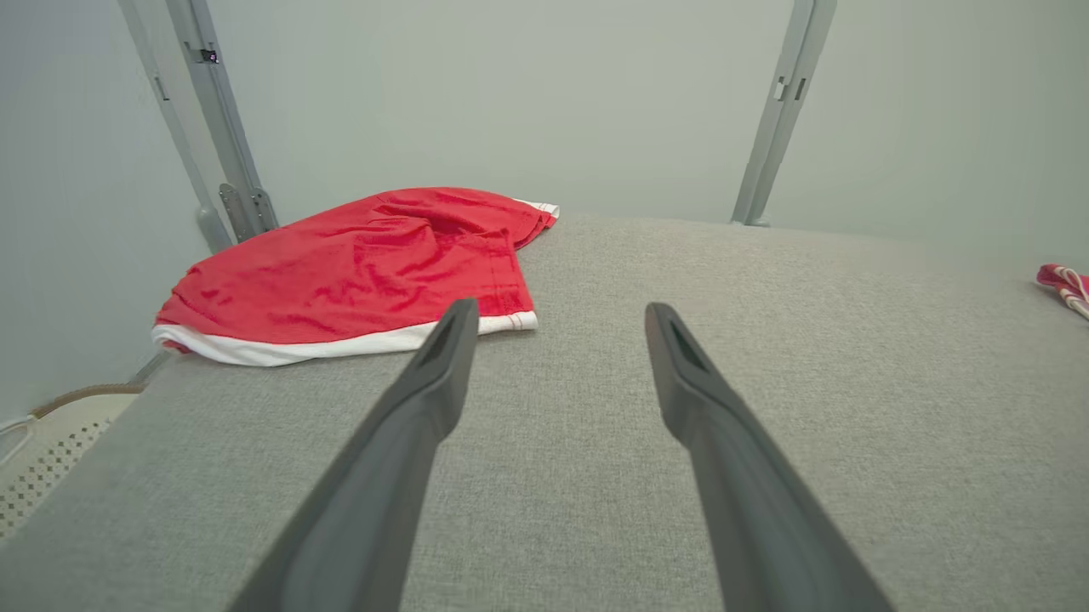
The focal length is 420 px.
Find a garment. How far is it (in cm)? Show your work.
Pixel: (334, 287)
Edges: (169, 297), (515, 256)
Span in pixels = sqrt((515 - 169)^2 + (297 - 256)^2) = 348 px
Physical span ≈ 27.7 cm
Depth = focal length * physical span / span in pixels = 420 * 27.7 / 348 = 33.4 cm
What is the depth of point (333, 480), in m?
0.063
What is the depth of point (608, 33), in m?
0.645
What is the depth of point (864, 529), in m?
0.204
